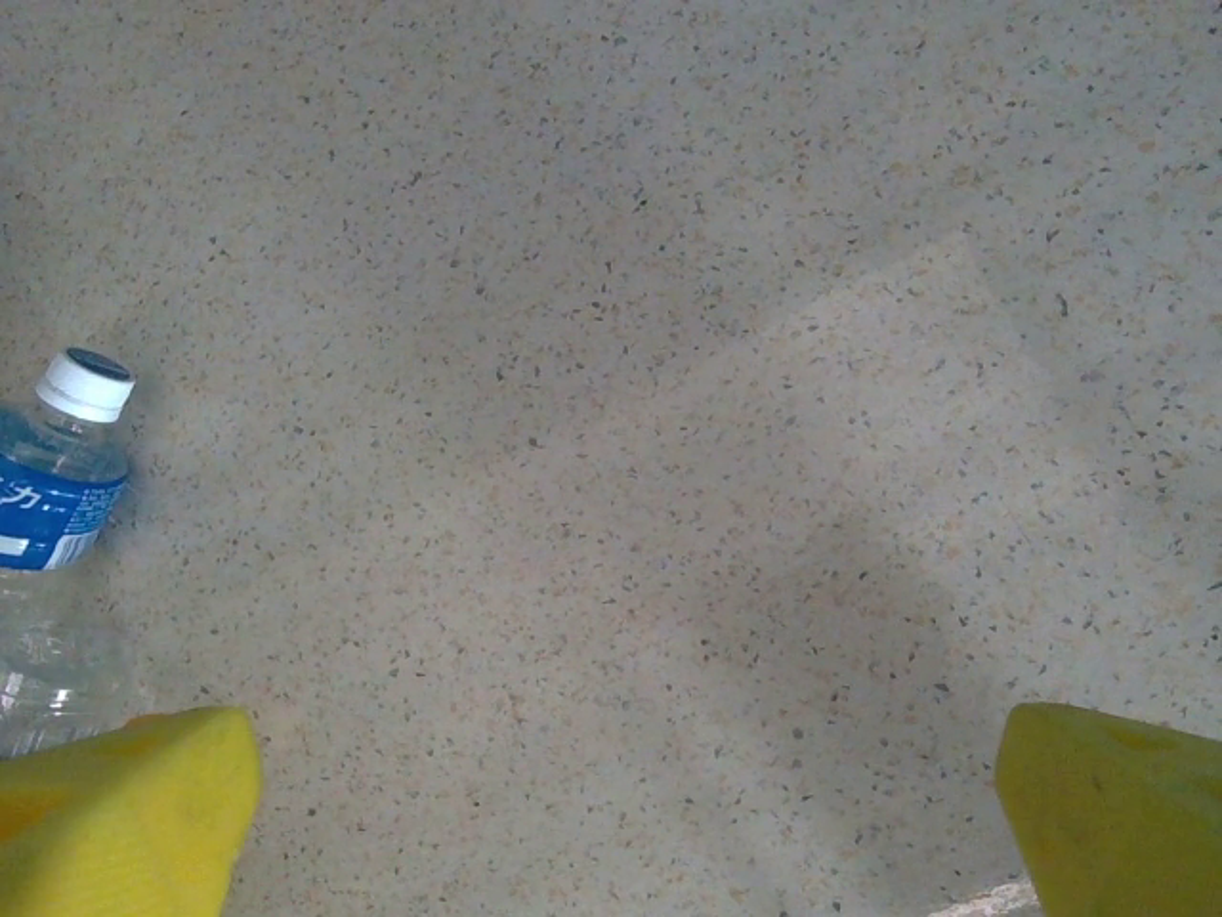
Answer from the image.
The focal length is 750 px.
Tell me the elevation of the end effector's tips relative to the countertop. 18.0 cm
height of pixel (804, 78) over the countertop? 0.0 cm
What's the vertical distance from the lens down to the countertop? 27.2 cm
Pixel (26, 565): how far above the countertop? 4.2 cm
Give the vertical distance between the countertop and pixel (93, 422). 3.3 cm
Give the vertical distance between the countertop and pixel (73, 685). 4.4 cm
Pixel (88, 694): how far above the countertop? 3.8 cm
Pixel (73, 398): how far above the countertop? 4.3 cm
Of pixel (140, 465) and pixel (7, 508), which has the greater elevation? pixel (7, 508)
